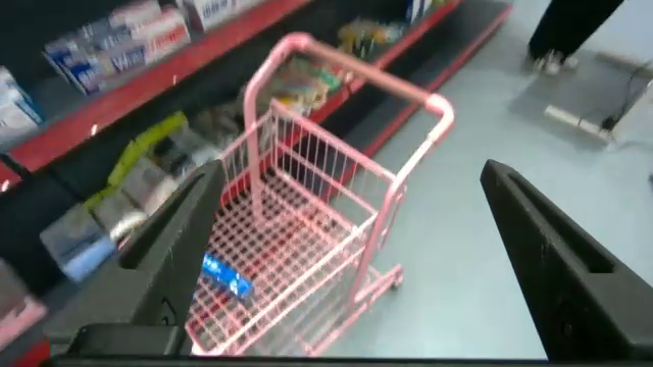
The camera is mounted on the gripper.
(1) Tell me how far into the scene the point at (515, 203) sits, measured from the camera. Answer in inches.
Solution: 4.1 in
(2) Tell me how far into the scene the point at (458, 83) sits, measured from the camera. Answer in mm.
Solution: 1840 mm
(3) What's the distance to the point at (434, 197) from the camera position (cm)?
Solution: 147.1 cm
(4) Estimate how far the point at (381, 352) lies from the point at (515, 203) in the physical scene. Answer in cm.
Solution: 119.0 cm
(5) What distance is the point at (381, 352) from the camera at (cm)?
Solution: 114.4 cm
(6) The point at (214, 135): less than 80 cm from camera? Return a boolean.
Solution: False
